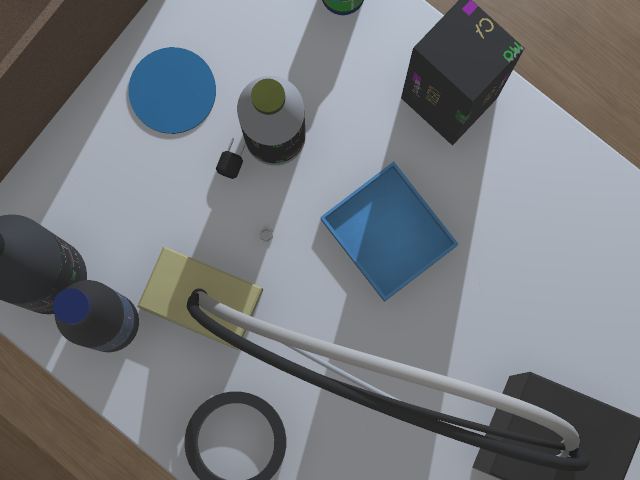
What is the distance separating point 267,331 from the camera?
132.4cm

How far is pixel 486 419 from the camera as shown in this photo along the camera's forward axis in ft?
4.94

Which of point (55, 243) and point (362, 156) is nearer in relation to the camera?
point (55, 243)

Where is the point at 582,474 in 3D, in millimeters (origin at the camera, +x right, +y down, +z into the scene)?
(231, 206, 1344)

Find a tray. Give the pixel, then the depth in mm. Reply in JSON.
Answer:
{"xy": [389, 231], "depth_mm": 1525}

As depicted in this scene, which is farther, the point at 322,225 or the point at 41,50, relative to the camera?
the point at 322,225

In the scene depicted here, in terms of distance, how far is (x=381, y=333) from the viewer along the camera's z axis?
1517 millimetres

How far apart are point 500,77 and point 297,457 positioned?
1.401 ft

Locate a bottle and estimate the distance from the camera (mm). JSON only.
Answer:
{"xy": [95, 316], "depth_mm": 1334}

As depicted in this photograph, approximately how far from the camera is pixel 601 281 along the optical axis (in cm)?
152.2

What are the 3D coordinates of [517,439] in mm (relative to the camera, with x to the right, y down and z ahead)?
(167, 169, 1291)

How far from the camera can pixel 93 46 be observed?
1499 mm

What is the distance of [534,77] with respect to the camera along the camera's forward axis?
2175 mm

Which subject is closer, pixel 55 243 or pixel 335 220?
pixel 55 243

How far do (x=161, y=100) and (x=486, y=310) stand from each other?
388mm

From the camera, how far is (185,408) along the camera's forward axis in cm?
150.9

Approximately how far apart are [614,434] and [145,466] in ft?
3.04

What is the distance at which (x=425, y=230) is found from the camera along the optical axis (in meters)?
1.52

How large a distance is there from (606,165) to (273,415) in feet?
1.37
